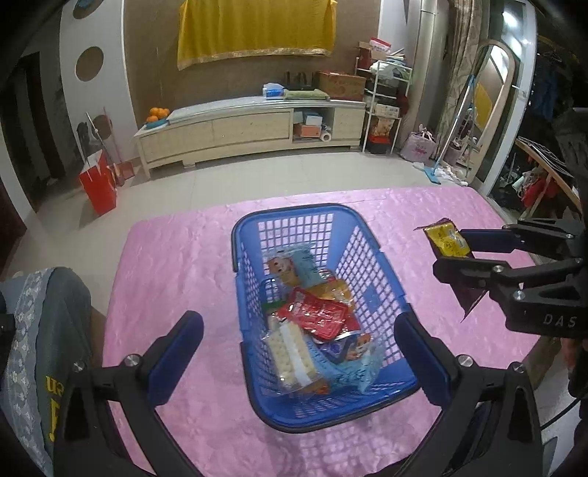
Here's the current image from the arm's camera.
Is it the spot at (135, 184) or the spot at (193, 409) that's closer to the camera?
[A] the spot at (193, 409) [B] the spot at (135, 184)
[A] the spot at (193, 409)

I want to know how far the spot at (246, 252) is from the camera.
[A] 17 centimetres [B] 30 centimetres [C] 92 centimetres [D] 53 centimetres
[B] 30 centimetres

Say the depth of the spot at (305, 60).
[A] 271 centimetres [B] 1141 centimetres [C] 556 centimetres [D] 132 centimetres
[D] 132 centimetres

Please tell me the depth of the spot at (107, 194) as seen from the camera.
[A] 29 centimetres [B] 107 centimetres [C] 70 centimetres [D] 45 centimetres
[B] 107 centimetres

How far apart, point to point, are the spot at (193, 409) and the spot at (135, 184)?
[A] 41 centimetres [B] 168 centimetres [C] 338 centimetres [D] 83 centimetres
[B] 168 centimetres

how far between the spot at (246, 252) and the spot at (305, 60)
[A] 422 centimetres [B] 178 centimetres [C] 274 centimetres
[B] 178 centimetres

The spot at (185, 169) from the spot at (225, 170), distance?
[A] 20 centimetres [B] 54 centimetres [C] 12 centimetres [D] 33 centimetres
[D] 33 centimetres

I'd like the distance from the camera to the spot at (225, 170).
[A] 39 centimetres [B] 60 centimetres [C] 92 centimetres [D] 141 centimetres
[D] 141 centimetres

